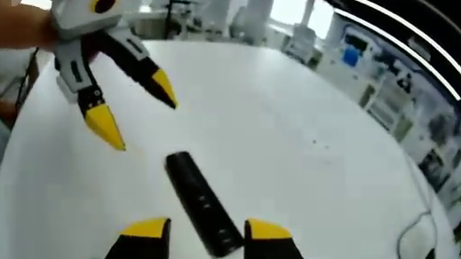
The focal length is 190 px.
will need to grip the remote at 202,202, how wide is it
Tell me briefly.
1.6 inches or so.

Which has the larger distance to the camera, the remote at 202,202 or the table at 319,140? Answer in a sentence.
The more distant is the table.

I'd like to know the distance between the remote at 202,202 and the table at 319,140. Tell me briefly.
Roughly 12.5 inches.

